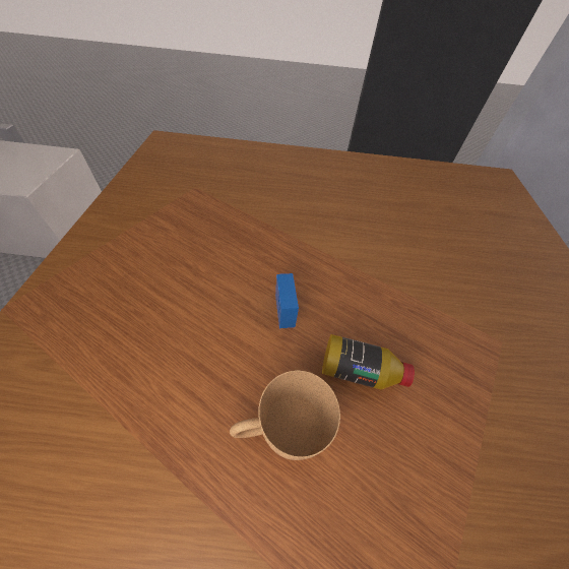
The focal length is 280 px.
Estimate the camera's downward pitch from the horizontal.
52 deg.

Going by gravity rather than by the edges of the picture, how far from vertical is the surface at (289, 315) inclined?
0 deg.

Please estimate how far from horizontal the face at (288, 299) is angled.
0 deg.

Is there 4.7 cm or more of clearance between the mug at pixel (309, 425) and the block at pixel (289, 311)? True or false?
True.

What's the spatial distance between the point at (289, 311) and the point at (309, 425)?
15.0 cm.

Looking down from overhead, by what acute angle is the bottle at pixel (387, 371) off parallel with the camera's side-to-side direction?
15 deg.

